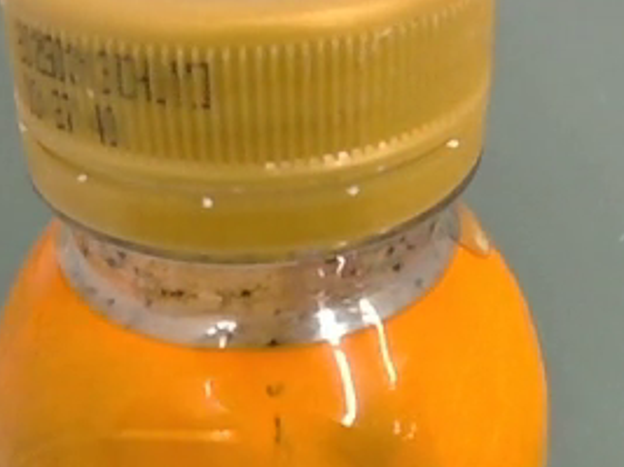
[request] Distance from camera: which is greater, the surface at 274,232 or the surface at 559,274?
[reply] the surface at 559,274
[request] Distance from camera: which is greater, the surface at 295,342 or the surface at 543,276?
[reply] the surface at 543,276
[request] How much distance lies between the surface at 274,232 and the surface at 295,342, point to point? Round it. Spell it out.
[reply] one centimetre
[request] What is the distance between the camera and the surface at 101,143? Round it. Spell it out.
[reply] six centimetres
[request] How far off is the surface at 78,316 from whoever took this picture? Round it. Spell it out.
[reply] eight centimetres
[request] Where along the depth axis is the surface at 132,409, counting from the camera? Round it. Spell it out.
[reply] seven centimetres
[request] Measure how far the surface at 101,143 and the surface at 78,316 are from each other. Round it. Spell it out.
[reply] two centimetres
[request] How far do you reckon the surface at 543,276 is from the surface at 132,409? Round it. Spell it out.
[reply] twenty-four centimetres
